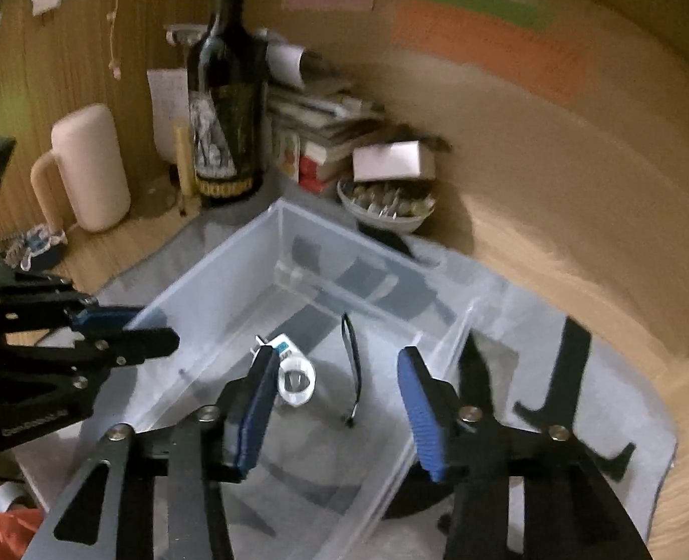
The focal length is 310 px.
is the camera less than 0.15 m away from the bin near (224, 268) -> No
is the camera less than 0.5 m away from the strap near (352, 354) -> Yes
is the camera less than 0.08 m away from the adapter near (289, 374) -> No
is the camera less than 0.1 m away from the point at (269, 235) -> No
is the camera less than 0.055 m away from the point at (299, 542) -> No
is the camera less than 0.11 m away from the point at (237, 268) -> No
